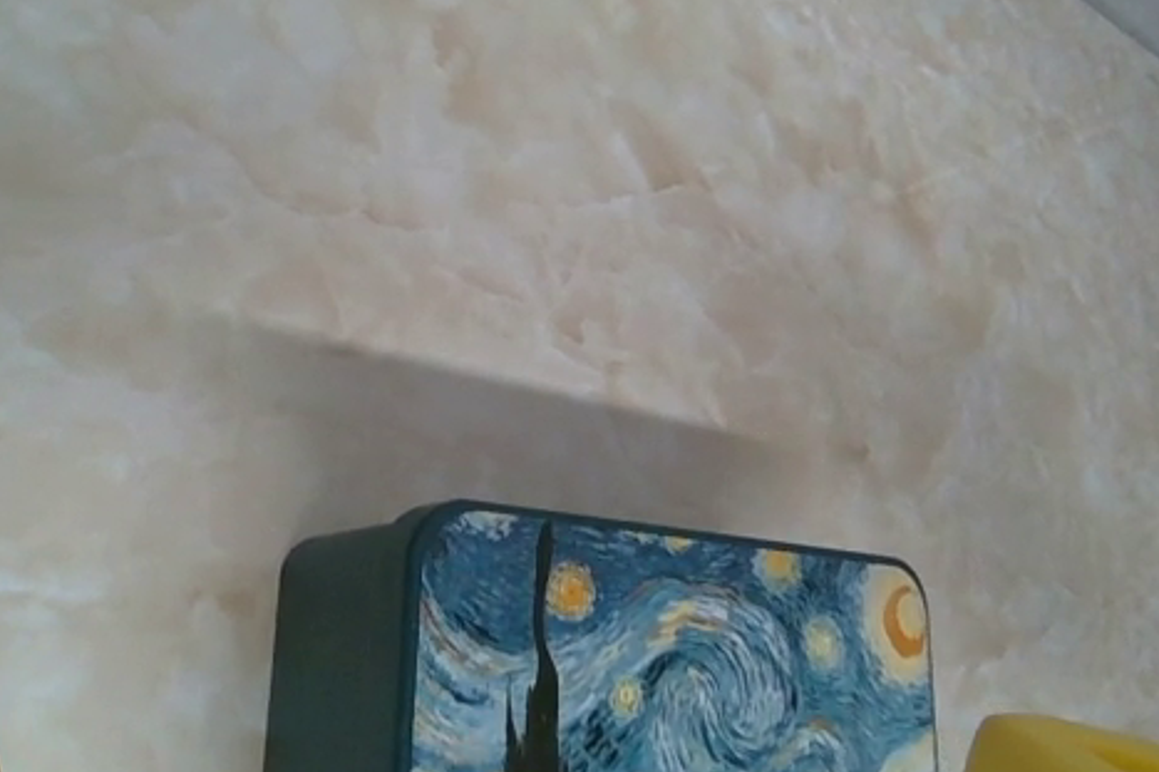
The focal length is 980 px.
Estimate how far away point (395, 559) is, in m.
0.197
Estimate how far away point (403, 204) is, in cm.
30.1
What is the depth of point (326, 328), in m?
0.279
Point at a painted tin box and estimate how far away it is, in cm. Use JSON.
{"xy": [579, 750], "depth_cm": 20.7}
